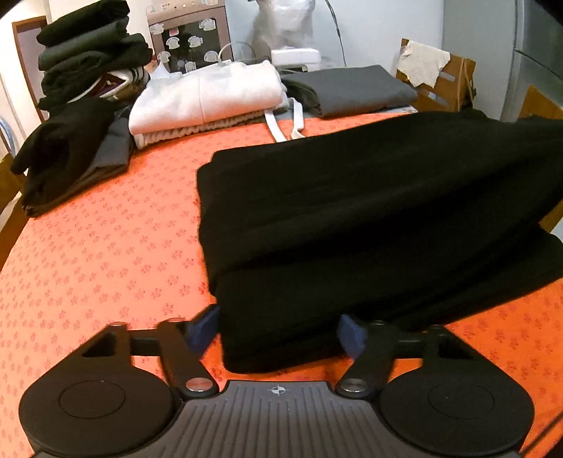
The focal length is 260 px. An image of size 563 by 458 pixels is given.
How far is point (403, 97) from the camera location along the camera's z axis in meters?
0.44

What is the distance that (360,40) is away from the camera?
2.926ft

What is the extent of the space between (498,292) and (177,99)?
48.8 cm

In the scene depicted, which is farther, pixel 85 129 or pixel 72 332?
pixel 85 129

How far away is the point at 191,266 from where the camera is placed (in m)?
0.23

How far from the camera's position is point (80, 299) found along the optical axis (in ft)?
0.69

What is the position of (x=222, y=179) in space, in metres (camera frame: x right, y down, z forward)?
(-0.051, -0.059, 0.230)

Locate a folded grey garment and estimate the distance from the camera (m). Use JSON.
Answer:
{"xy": [352, 91], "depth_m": 0.418}

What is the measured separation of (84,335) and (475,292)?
0.33 metres

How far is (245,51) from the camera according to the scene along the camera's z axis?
85.4 centimetres

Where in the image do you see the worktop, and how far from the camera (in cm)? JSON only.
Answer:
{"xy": [106, 247], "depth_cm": 25.5}

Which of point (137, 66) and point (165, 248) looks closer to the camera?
point (165, 248)

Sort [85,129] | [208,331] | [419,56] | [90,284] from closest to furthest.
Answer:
[208,331] < [90,284] < [85,129] < [419,56]

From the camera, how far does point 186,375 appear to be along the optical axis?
0.207 feet

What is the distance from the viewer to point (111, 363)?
6.0 centimetres

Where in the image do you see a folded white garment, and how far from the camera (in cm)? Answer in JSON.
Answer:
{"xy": [211, 95], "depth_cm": 36.7}

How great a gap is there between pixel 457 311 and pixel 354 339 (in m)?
0.11

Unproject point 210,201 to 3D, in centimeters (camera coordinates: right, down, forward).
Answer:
(-5.8, -3.7, 21.9)

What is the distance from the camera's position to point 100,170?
0.34m

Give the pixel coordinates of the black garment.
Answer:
[369,211]

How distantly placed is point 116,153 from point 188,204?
20.3 centimetres
